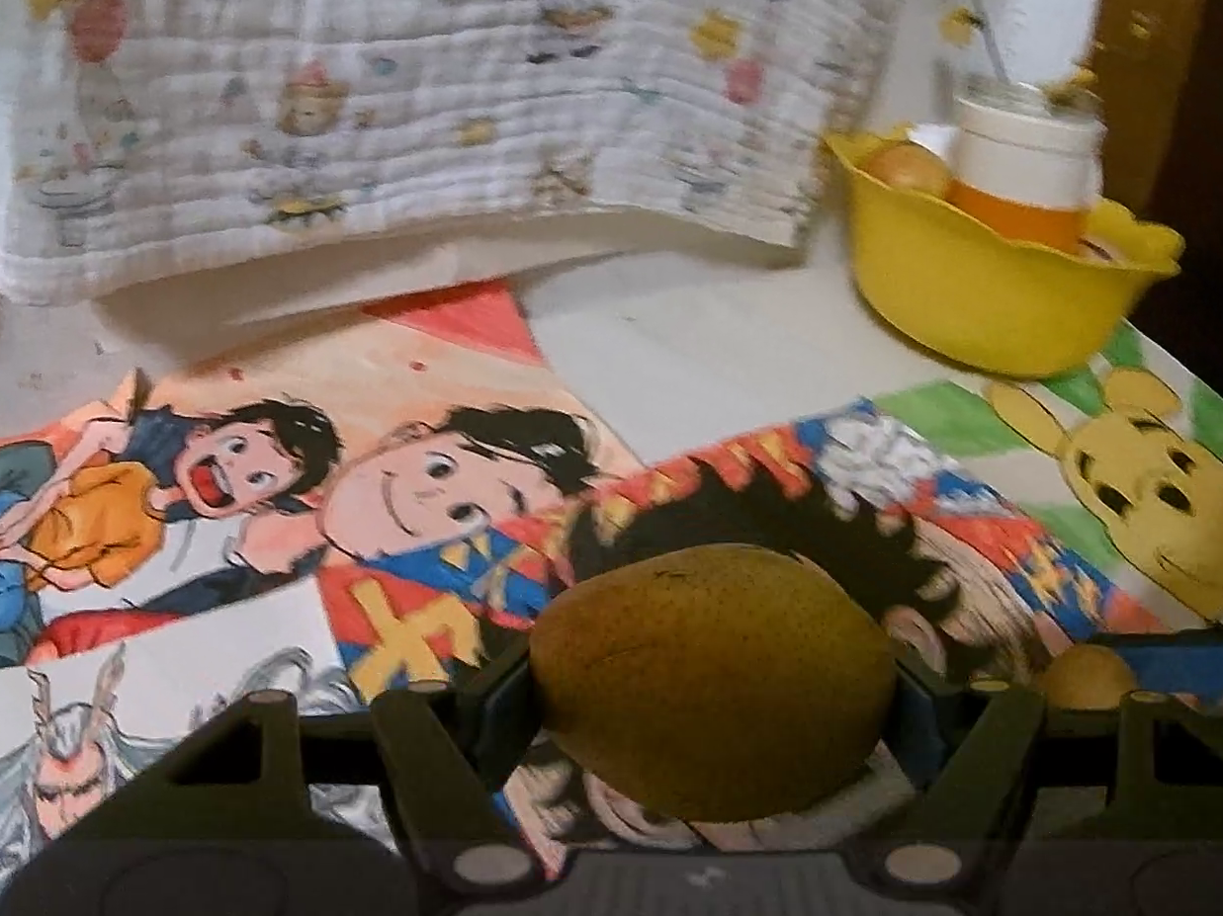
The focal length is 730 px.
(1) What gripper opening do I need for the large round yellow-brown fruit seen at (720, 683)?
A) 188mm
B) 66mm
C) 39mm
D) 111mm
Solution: B
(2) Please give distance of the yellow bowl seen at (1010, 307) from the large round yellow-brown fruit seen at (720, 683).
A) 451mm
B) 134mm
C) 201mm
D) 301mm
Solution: D
